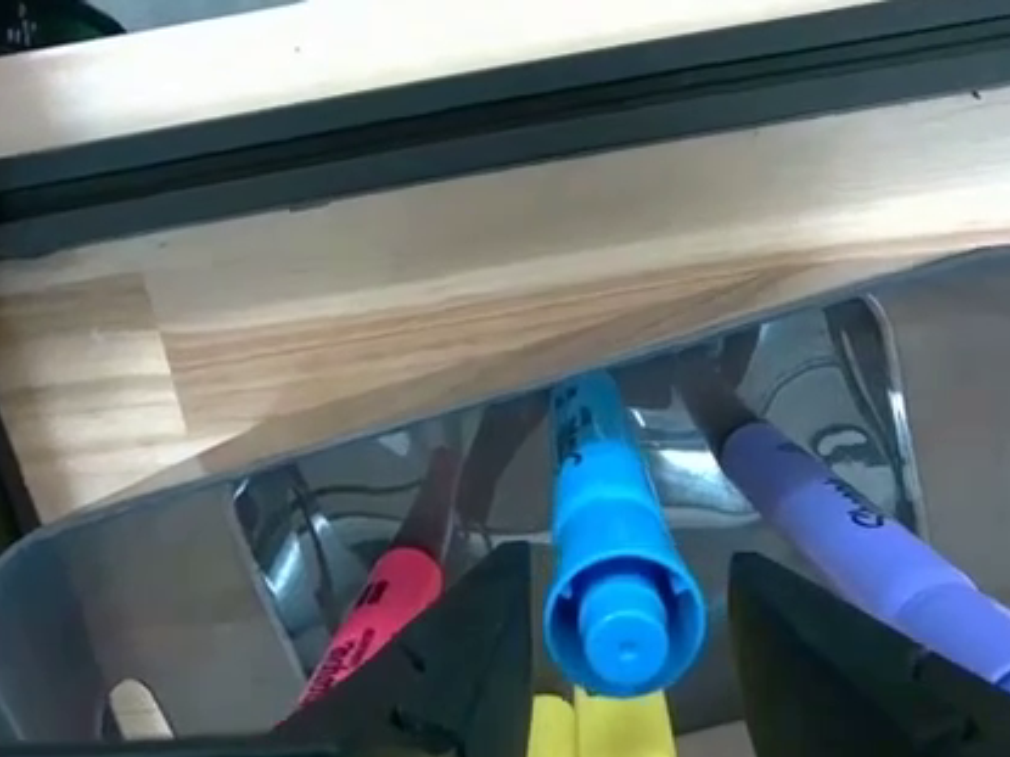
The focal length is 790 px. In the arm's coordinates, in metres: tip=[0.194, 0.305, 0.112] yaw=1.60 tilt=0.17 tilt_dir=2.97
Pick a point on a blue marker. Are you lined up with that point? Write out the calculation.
Blue marker: pixel (624, 621)
Spot straight below the gripper: (642, 582)
Error right in the image ~ -0.006 m
Error up in the image ~ 0.005 m (measured in the arm's xy plane; from this camera angle, the point appears below the landing spot)
Image right, in the arm's axes = (cos(yaw), sin(yaw)) = (cos(1.60), sin(1.60)) = (-0.029, 1.000)
Image up, in the arm's axes = (-sin(yaw), cos(yaw)) = (-1.000, -0.029)
Move = error right * image right + error up * image up = -0.006 * (-0.029, 1.000) + 0.005 * (-1.000, -0.029) = (-0.005, -0.006) m
Goal = tip + move = (0.194, 0.305) + (-0.005, -0.006) = (0.189, 0.299) m
Length of the move = sqrt((-0.005)**2 + (-0.006)**2) = 0.008 m
Lined up (within 0.02 m)? 0.008 < 0.02, so yes
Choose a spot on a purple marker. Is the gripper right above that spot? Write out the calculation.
Purple marker: pixel (889, 573)
Spot straight below the gripper: (642, 582)
Error right in the image ~ 0.039 m
Error up in the image ~ -0.003 m
Image right, in the arm's axes = (cos(yaw), sin(yaw)) = (cos(1.60), sin(1.60)) = (-0.029, 1.000)
Image up, in the arm's axes = (-sin(yaw), cos(yaw)) = (-1.000, -0.029)
Move = error right * image right + error up * image up = 0.039 * (-0.029, 1.000) + (-0.003) * (-1.000, -0.029) = (0.002, 0.039) m
Goal = tip + move = (0.194, 0.305) + (0.002, 0.039) = (0.196, 0.344) m
Length of the move = sqrt(0.002**2 + 0.039**2) = 0.039 m
Lined up (within 0.02 m)? 0.039 >= 0.02, so no
